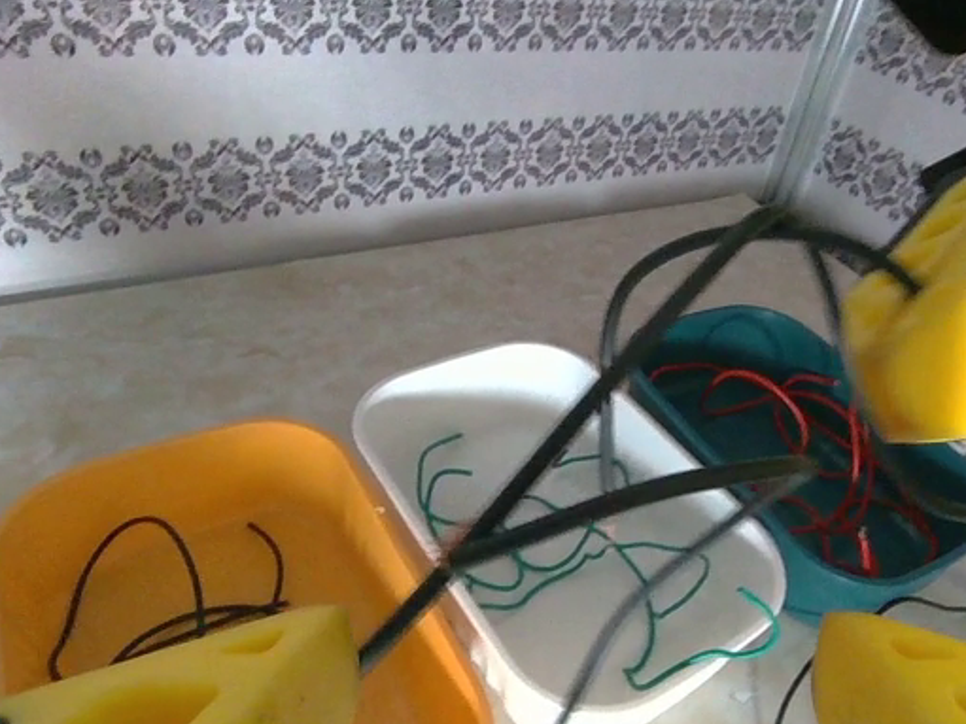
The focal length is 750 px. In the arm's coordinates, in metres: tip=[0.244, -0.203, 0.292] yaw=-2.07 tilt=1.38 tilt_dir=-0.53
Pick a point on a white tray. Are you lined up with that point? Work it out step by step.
White tray: pixel (462, 371)
Spot straight below the gripper: below the image
Gap right in the image ≈ -0.040 m
Gap up in the image ≈ 0.328 m
Image right, in the arm's axes = (cos(yaw), sin(yaw)) = (cos(-2.07), sin(-2.07)) = (-0.479, -0.878)
Image up, in the arm's axes = (-sin(yaw), cos(yaw)) = (0.878, -0.479)
Move = gap right · image right + gap up · image up = -0.040 · (-0.479, -0.878) + 0.328 · (0.878, -0.479) = (0.307, -0.122) m
Goal = tip + move = (0.244, -0.203) + (0.307, -0.122) = (0.551, -0.325) m
Distance to move = √(0.307² + (-0.122)²) = 0.330 m
Lined up (within 0.02 m)? 0.330 ≥ 0.02, so no
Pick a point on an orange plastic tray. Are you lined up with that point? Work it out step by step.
Orange plastic tray: pixel (235, 467)
Spot straight below the gripper: below the image
Gap right in the image ≈ -0.152 m
Gap up in the image ≈ 0.238 m
Image right, in the arm's axes = (cos(yaw), sin(yaw)) = (cos(-2.07), sin(-2.07)) = (-0.479, -0.878)
Image up, in the arm's axes = (-sin(yaw), cos(yaw)) = (0.878, -0.479)
Move = gap right · image right + gap up · image up = -0.152 · (-0.479, -0.878) + 0.238 · (0.878, -0.479) = (0.282, 0.019) m
Goal = tip + move = (0.244, -0.203) + (0.282, 0.019) = (0.526, -0.184) m
Distance to move = √(0.282² + 0.019²) = 0.283 m
Lined up (within 0.02 m)? 0.283 ≥ 0.02, so no
